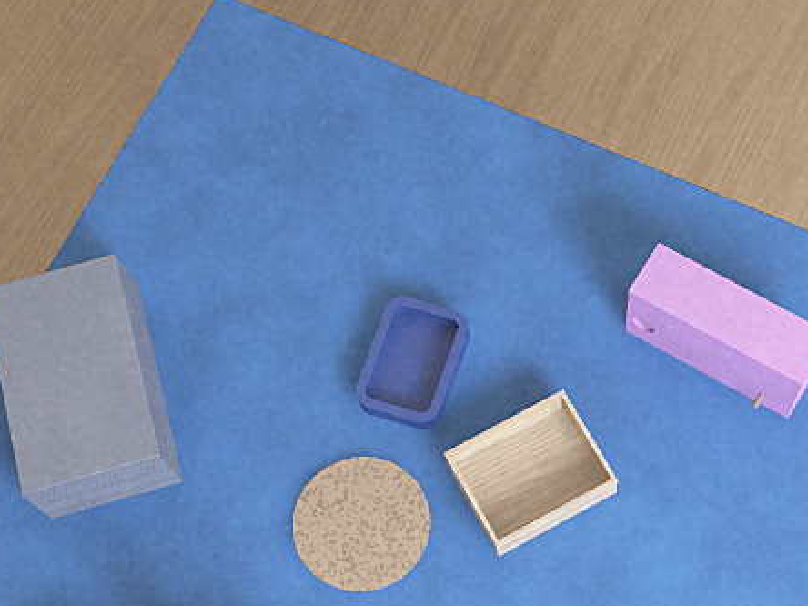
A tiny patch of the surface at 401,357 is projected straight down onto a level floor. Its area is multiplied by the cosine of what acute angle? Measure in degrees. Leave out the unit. 0
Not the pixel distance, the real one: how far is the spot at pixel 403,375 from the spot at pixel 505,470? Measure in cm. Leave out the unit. 11
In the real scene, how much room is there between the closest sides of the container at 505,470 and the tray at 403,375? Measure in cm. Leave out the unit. 3
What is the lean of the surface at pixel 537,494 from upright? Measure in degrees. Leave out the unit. 90
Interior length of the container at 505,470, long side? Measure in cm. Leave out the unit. 9
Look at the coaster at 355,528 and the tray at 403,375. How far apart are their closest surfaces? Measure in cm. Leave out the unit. 3
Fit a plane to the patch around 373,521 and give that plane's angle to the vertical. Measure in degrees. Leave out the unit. 90
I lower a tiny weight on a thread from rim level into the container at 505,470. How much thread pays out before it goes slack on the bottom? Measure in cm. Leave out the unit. 3
